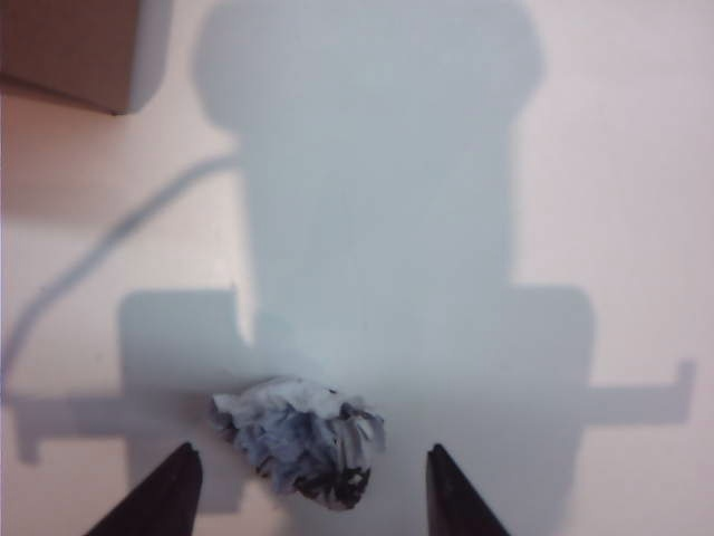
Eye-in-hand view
Compared with pixel (431, 163), is pixel (317, 498) farther from the camera? Return a boolean.
false
how far away is pixel (39, 519) from the camera in this shot
In cm, please.
14.2 cm
So how far away from us is pixel (346, 204) in this picture, in cm?
13.1 cm
Could you estimate how far pixel (626, 31) is from the camera, in cm?
12.7 cm
i need the depth for pixel (262, 262)
In cm, please.
13.3 cm
How much distance separates the camera from pixel (6, 287), in cm?
13.0 cm
Give me the direct distance from pixel (262, 262) to pixel (626, 31). In cm, please.
10.9 cm
